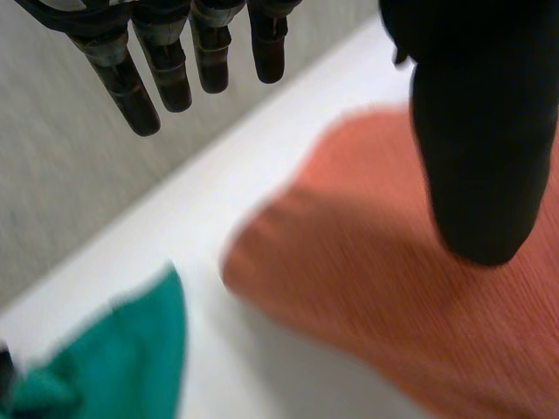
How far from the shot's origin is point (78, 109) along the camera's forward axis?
20.76 inches

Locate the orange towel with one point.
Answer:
(349, 298)

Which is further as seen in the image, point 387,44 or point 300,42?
point 300,42

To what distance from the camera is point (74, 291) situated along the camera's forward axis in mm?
433

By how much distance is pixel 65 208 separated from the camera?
544mm

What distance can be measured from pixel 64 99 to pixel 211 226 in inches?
13.48

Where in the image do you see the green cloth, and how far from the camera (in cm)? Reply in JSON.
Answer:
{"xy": [123, 361], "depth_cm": 24.8}

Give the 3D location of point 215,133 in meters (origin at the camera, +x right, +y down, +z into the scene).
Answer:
(-0.125, -0.151, 0.660)

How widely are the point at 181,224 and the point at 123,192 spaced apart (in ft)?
0.745

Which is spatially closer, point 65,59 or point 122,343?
point 122,343

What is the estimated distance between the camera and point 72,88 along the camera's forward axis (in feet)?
1.701

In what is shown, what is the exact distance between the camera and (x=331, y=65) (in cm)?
67.1

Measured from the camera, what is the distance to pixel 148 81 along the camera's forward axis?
57.3 centimetres

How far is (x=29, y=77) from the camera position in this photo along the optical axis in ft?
1.599

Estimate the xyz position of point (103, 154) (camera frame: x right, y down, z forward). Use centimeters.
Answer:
(-29.0, -9.6, 55.9)

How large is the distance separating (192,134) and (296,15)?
1.105 ft

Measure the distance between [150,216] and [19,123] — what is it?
22.9cm

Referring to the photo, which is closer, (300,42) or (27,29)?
(27,29)

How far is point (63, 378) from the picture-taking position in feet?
0.813
